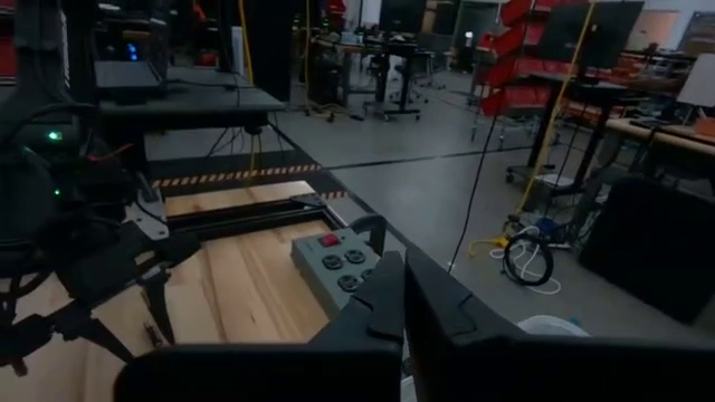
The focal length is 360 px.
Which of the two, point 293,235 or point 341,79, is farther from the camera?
point 341,79

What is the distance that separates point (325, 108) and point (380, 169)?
5.742ft

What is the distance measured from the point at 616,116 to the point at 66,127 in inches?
117.61

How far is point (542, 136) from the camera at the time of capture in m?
3.261

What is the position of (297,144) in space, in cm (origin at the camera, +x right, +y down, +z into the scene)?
(-60.8, -56.0, 350.9)

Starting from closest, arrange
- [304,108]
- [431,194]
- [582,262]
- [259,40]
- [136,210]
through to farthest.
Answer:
[136,210], [582,262], [431,194], [259,40], [304,108]

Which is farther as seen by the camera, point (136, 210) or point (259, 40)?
point (259, 40)

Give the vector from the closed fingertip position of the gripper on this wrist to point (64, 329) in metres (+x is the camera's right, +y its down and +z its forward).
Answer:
(-0.282, 0.098, 0.219)

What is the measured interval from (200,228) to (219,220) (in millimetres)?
45

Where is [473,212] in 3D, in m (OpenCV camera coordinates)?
(0.827, 0.075, 2.666)

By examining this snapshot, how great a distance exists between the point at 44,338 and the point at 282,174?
8.513 ft

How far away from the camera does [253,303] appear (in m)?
0.511

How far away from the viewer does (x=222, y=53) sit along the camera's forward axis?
1100mm

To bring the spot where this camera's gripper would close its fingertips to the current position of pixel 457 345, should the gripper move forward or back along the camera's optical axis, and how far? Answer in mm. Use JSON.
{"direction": "back", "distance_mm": 52}

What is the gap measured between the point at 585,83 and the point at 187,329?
109.81 inches

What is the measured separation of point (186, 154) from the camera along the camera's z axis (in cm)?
292.1

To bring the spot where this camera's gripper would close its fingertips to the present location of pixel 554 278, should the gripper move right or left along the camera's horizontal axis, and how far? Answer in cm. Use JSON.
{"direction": "right", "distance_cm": 109.4}

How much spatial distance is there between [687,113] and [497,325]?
2.775 metres

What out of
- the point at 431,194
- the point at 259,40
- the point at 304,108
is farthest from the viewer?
the point at 304,108

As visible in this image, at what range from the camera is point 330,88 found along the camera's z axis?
462.3cm

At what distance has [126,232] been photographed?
35.4 centimetres

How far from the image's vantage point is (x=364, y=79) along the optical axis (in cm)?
516.9

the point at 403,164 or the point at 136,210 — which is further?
the point at 403,164

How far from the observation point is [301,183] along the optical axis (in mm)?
856

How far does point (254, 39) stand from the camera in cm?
323.5

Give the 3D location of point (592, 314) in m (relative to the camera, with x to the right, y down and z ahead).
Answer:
(1.173, 0.566, 1.815)

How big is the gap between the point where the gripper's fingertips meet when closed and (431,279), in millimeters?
28
